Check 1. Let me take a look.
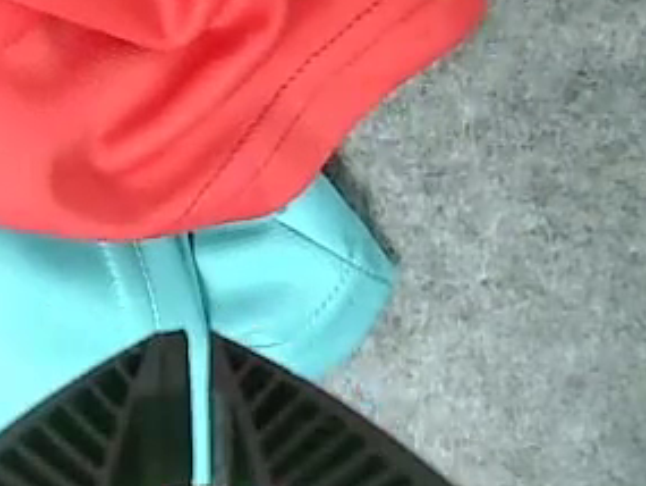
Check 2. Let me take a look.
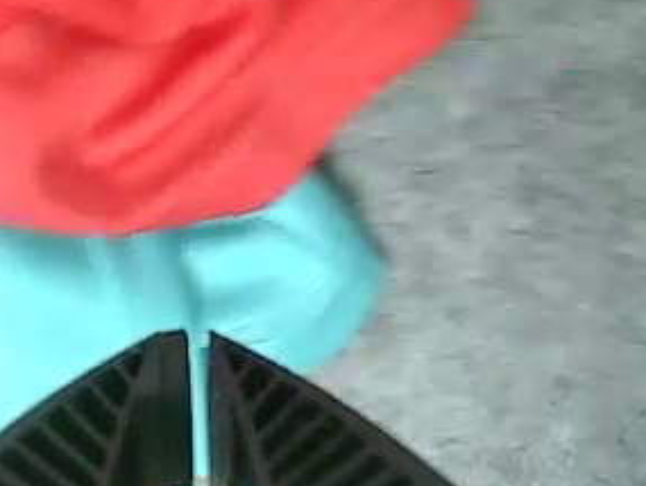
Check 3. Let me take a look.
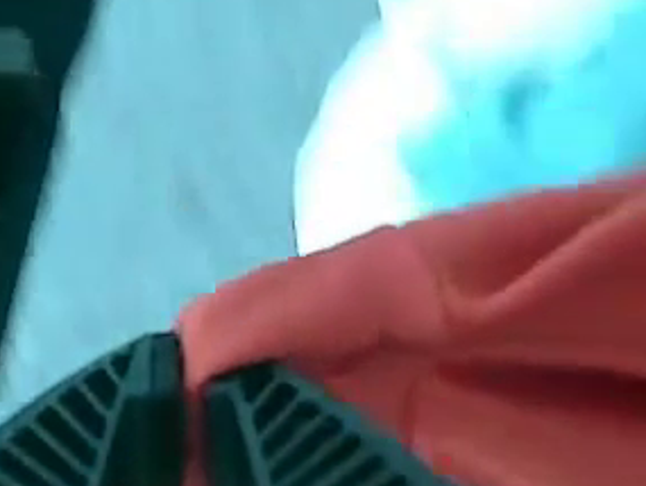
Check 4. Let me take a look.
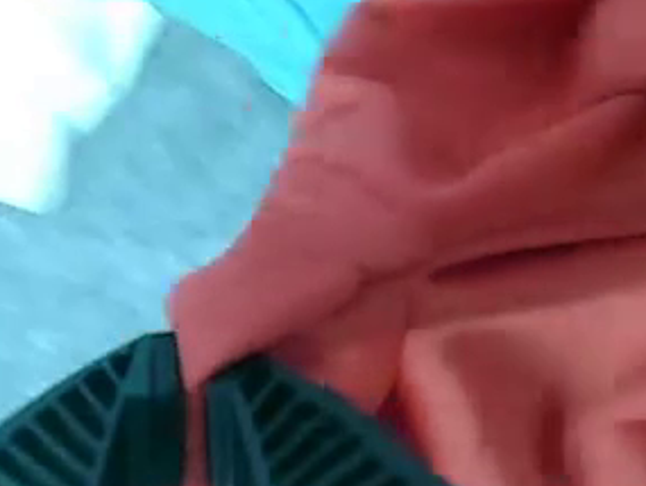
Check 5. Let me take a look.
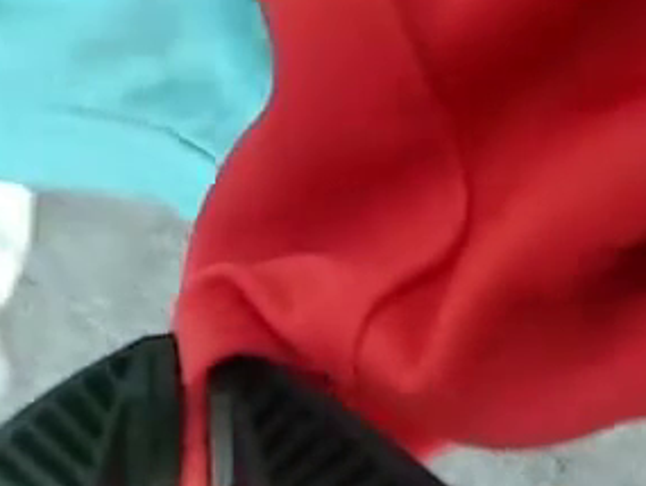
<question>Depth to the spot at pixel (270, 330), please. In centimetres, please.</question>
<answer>14.1 centimetres.</answer>
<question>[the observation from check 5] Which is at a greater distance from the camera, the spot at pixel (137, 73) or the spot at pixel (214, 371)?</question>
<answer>The spot at pixel (137, 73).</answer>
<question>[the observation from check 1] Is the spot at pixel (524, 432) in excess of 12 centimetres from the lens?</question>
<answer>Yes.</answer>
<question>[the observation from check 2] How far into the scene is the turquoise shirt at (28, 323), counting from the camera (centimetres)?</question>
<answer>21.2 centimetres.</answer>
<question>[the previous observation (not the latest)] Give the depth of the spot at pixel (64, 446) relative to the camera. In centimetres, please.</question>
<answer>10.6 centimetres.</answer>
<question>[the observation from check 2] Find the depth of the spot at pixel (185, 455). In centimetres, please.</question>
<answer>12.5 centimetres.</answer>
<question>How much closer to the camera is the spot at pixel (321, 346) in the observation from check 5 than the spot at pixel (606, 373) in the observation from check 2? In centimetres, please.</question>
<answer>10.6 centimetres.</answer>
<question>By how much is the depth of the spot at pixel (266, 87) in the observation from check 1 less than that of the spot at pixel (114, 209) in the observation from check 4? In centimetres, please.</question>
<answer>5.6 centimetres.</answer>
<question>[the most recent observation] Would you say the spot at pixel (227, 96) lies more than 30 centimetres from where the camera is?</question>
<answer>No.</answer>
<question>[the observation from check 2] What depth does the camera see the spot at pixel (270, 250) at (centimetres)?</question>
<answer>22.6 centimetres.</answer>
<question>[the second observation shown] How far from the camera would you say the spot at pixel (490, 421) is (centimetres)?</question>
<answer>25.3 centimetres.</answer>
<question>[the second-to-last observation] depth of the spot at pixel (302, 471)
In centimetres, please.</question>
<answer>10.3 centimetres.</answer>
